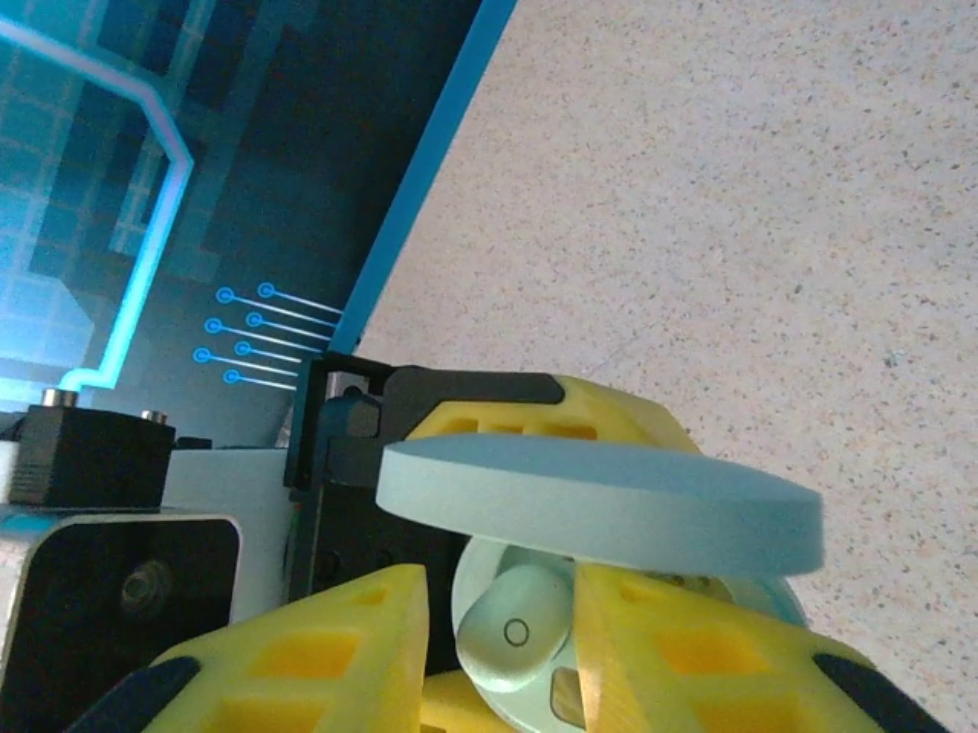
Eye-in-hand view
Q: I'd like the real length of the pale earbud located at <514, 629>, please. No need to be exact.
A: Probably 1 in.
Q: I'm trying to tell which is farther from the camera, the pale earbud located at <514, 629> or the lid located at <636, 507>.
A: The pale earbud.
